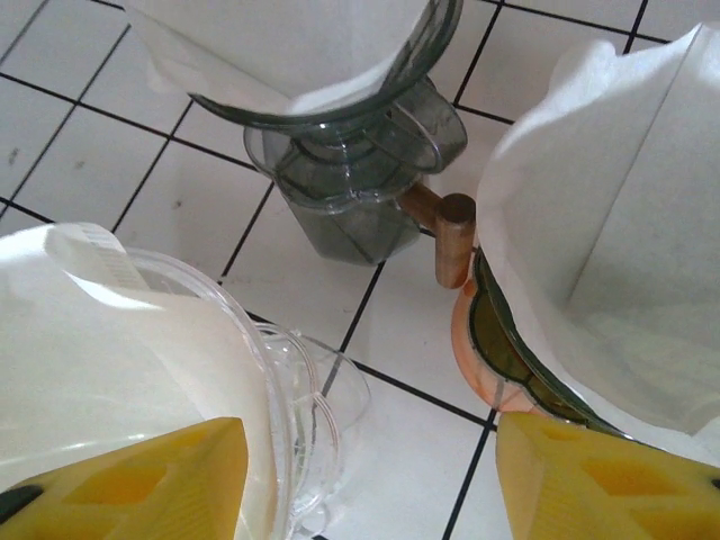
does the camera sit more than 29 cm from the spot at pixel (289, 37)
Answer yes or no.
No
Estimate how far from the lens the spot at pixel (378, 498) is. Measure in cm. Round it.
The spot at pixel (378, 498) sits about 26 cm away.
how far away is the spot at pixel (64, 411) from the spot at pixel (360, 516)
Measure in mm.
Roughly 185 mm.
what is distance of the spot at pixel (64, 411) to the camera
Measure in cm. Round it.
Depth: 13 cm.
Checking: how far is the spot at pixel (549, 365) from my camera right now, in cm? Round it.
Somewhere near 10 cm.
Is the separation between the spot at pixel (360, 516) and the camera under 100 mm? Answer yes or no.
No
